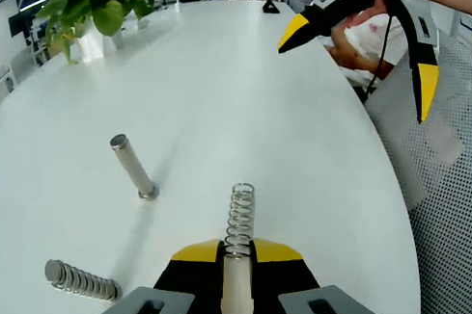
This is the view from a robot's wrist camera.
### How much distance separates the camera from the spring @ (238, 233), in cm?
12.2 cm

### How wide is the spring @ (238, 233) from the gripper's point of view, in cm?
1.6 cm

